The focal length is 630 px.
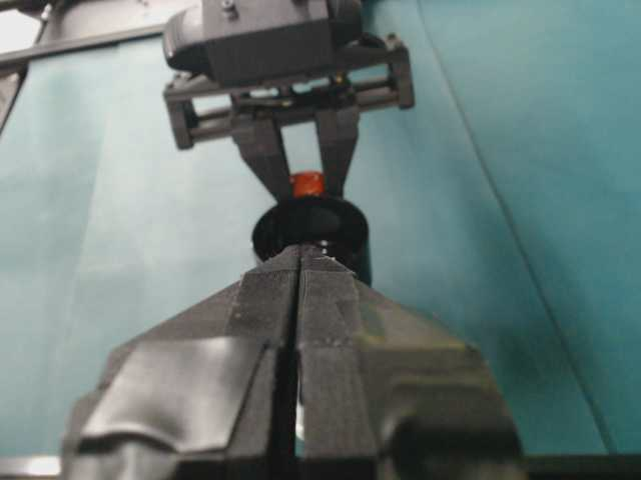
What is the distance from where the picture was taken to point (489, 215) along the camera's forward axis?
0.485m

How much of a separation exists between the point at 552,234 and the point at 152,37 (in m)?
0.532

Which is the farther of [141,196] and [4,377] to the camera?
[141,196]

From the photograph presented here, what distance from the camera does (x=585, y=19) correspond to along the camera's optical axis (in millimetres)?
652

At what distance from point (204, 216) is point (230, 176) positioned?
5.1 cm

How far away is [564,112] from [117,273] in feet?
1.339

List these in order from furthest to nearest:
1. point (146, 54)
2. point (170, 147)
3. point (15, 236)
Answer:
point (146, 54), point (170, 147), point (15, 236)

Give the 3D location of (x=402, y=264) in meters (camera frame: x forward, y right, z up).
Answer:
(0.464, 0.051, 0.004)

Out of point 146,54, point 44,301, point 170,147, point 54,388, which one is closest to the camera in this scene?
point 54,388

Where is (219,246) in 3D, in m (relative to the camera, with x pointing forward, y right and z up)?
(0.501, -0.090, 0.018)

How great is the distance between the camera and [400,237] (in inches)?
18.95

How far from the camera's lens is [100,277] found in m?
0.495

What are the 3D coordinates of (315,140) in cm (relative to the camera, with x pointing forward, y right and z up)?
(57.2, -1.6, 11.8)

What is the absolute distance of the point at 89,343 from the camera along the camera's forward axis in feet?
1.483

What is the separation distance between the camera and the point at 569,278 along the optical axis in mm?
436

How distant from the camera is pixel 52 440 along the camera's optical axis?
1.324 feet

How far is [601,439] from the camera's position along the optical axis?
1.174 feet

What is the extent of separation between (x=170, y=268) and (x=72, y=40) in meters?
0.412

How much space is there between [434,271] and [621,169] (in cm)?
18.4

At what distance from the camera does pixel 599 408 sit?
370 millimetres

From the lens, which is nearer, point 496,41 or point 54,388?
point 54,388

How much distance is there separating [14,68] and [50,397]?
1.624 ft
